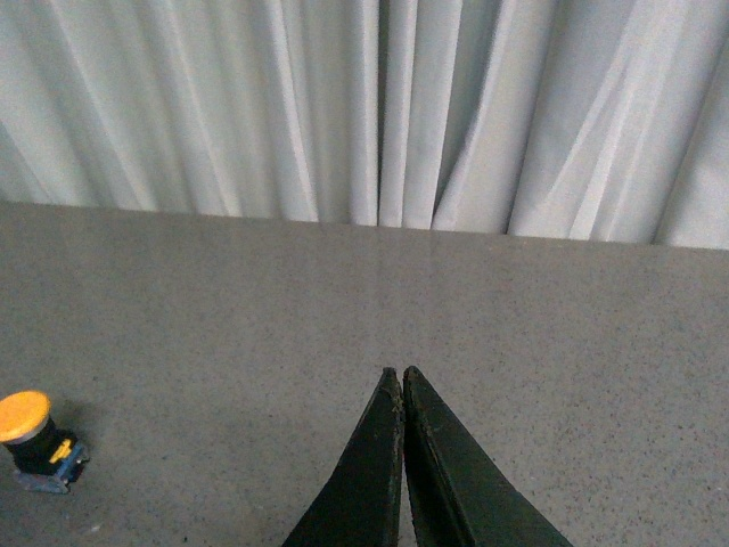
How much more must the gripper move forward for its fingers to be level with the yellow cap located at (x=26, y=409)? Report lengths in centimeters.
13.1
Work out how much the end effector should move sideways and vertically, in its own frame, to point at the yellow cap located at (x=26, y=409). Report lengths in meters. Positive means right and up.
-0.225, -0.147
